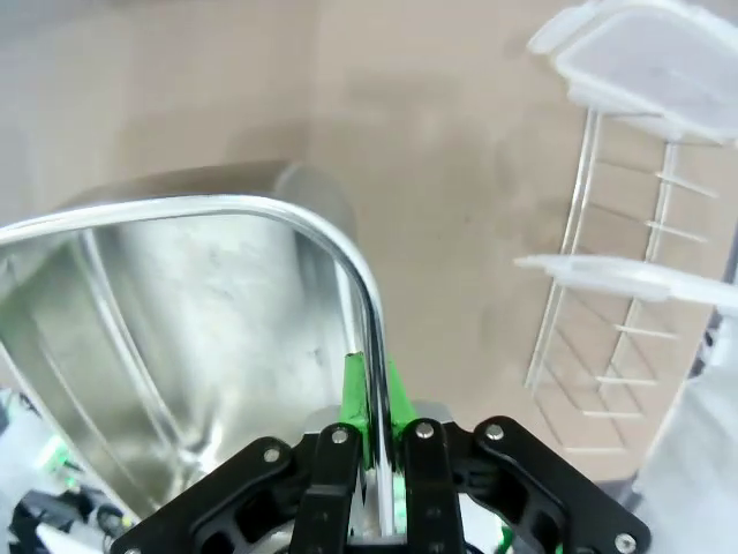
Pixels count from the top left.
| range to pixel (609,110) (cm) | 28.8 |
| pixel (54,481) distance from pixel (225,149) (cm) | 75.8 |
| distance pixel (609,110) to pixel (74,54) (cm) | 49.1 |
| camera range to pixel (165,55) (cm) | 29.5 |
| farther from viewpoint pixel (66,479) vs pixel (74,54) | pixel (66,479) |
| more remote of pixel (225,149) and pixel (669,429) | pixel (669,429) |
| viewer distance to pixel (54,481) (cm) | 59.9 |
